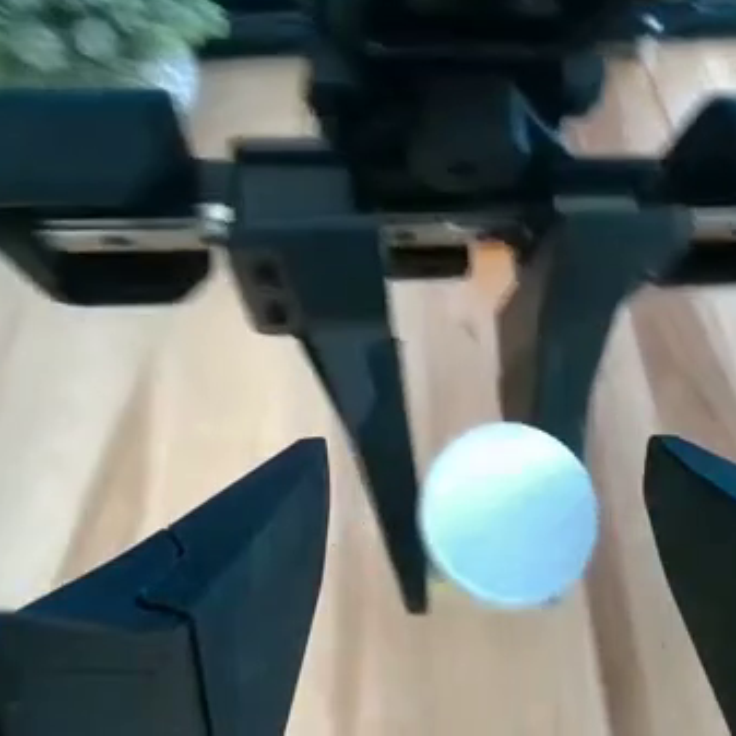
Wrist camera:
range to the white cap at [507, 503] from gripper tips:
11 mm
